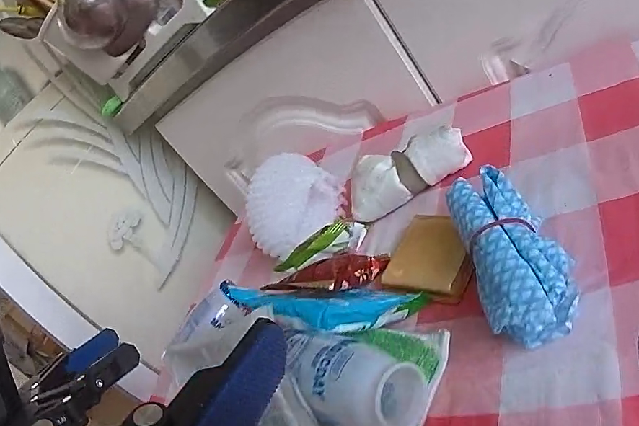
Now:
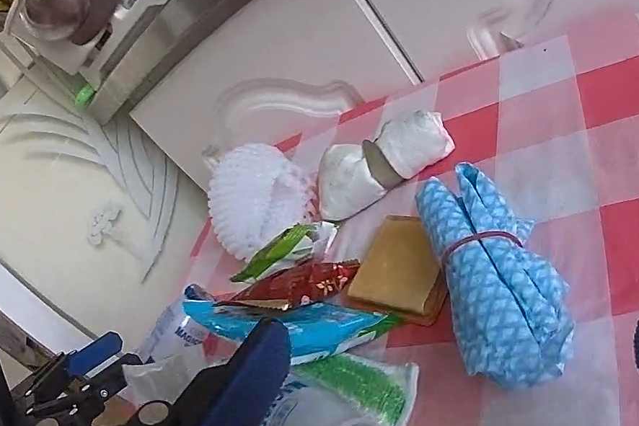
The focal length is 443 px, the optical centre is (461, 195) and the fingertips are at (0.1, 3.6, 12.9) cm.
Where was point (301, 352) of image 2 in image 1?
[349, 320]
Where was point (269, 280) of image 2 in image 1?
[312, 267]
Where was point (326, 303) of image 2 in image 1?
[362, 289]
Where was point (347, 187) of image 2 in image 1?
[378, 192]
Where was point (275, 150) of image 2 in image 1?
[308, 159]
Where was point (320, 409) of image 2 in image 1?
[370, 360]
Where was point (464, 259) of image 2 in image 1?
[489, 240]
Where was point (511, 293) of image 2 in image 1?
[529, 264]
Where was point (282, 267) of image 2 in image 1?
[322, 258]
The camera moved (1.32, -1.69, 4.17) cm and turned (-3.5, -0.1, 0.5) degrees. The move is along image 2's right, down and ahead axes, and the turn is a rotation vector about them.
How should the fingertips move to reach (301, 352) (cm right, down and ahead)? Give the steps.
Same point in image 1: (349, 320)
Lens distortion: too large to triangulate
Depth by eye: about 17.3 cm
Right of the camera: about -6.9 cm
Down from the camera: about 6.7 cm
Offset = (right, down, depth) - fingertips = (-6.9, 6.7, 17.3) - (0.1, 3.6, 12.9) = (-7.0, 3.1, 4.4) cm
Between the fingers? no
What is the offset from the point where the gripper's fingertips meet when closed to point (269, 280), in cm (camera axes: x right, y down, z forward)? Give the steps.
Same point in image 1: (312, 267)
Lens distortion: too large to triangulate
Depth by eye: about 21.5 cm
Right of the camera: about -10.1 cm
Down from the camera: about 4.5 cm
Offset = (right, down, depth) - fingertips = (-10.1, 4.5, 21.5) - (0.1, 3.6, 12.9) = (-10.2, 0.9, 8.6) cm
Between the fingers? no
